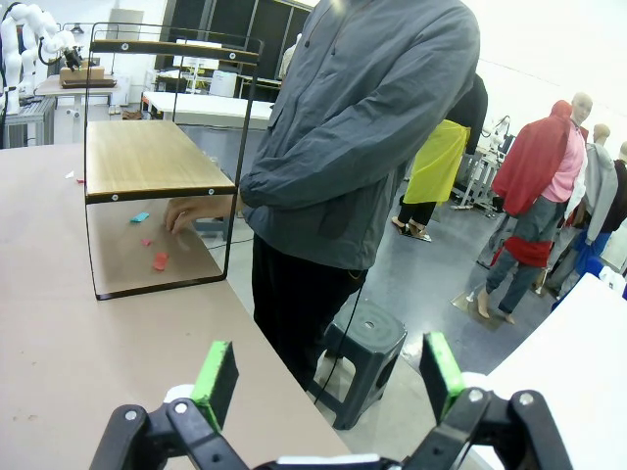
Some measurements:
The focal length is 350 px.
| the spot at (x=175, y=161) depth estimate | 51.7 cm |
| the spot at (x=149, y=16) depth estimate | 445.9 cm |
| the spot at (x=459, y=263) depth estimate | 290.8 cm |
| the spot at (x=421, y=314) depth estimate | 211.2 cm |
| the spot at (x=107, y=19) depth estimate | 400.9 cm |
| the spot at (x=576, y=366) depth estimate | 55.8 cm |
